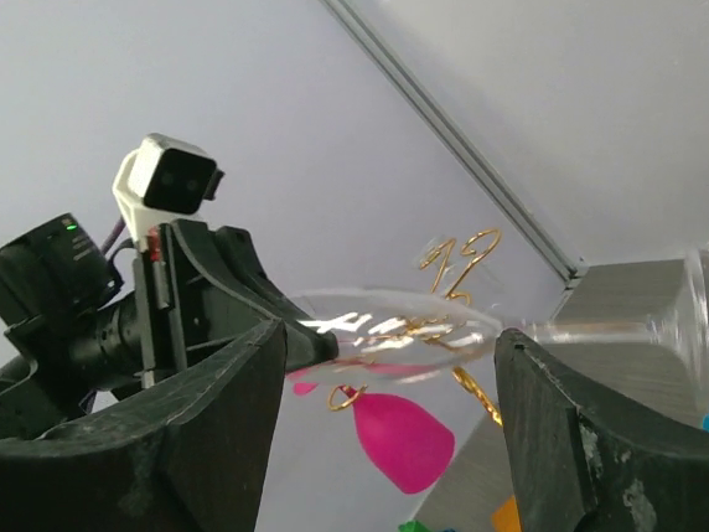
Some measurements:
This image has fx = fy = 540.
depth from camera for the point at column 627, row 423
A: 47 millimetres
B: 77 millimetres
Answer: B
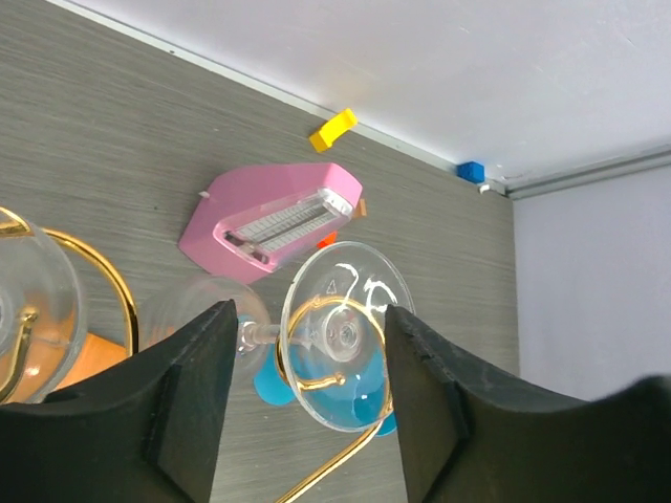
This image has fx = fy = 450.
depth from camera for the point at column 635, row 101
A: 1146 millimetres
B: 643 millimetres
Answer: B
